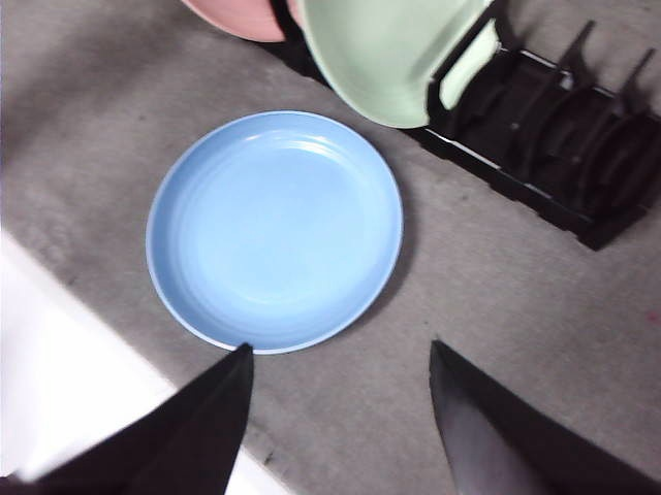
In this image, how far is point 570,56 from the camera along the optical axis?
32.4cm

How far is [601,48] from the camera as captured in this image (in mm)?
402

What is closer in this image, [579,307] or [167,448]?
[167,448]

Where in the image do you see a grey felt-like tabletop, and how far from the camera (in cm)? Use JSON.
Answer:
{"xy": [496, 279], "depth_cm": 35.3}

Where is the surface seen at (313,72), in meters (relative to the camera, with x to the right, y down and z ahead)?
(-0.023, -0.155, 0.417)

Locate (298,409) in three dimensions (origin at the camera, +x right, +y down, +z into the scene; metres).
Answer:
(-0.029, 0.120, 0.341)

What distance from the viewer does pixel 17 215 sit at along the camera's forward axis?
41.7 cm

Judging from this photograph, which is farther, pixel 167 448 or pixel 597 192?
pixel 597 192

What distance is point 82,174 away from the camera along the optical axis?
0.423 m

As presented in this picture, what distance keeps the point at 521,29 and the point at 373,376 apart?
1.082ft

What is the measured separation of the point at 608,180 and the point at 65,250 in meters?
0.442

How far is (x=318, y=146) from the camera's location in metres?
0.395

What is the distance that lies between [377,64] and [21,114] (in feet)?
1.146

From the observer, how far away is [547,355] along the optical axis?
33.3 cm

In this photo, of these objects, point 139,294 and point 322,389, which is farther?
point 139,294

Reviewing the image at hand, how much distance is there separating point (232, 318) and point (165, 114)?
0.208 m

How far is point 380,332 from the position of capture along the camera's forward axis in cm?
35.1

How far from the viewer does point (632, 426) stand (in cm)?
31.4
